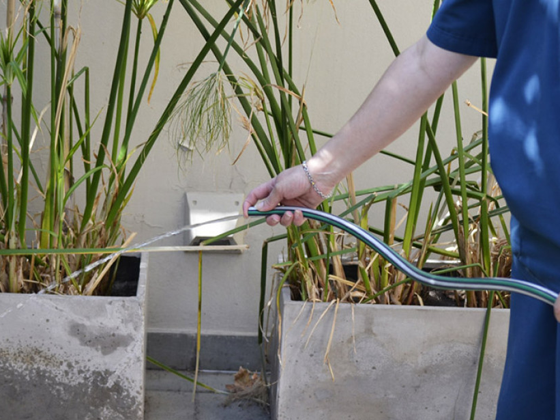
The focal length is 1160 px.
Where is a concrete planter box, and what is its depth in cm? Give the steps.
Pixel: (384, 380)
Edge pixels: (271, 380), (500, 380)
Apparent size = 500 − 271 = 229 px
Physical size ≈ 50.0 cm
Depth = focal length × physical size / apparent size = 1160 × 50.0 / 229 = 253.3 cm
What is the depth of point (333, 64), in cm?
301.1
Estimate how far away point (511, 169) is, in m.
1.691
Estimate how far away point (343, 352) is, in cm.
250.4
